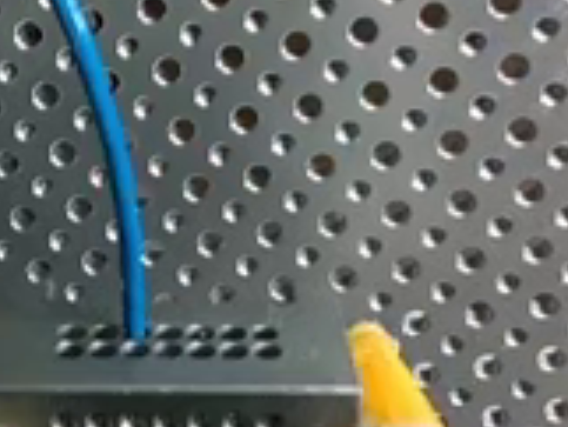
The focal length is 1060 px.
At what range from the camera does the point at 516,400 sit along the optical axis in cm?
36.8

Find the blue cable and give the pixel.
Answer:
(89,40)

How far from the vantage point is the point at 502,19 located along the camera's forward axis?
316 mm

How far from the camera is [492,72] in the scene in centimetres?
32.2

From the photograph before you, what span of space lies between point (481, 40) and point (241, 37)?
7.0cm

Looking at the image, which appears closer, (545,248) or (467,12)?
(467,12)

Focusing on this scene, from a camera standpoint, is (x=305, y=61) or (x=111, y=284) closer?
(x=305, y=61)

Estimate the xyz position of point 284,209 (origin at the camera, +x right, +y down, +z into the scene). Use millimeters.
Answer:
(0, -1, 342)

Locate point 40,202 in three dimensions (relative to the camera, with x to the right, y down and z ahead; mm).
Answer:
(-80, -3, 343)

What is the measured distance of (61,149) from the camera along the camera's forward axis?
1.113ft

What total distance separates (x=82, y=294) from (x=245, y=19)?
110 mm

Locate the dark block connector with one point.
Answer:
(171, 400)

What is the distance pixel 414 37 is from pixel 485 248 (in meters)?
0.073

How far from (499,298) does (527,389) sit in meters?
0.038

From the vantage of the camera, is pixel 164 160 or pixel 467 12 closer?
pixel 467 12

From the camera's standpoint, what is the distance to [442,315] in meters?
0.355

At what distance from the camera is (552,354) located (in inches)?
14.43

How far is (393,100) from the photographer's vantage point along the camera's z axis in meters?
0.326

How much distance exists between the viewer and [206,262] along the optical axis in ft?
1.149
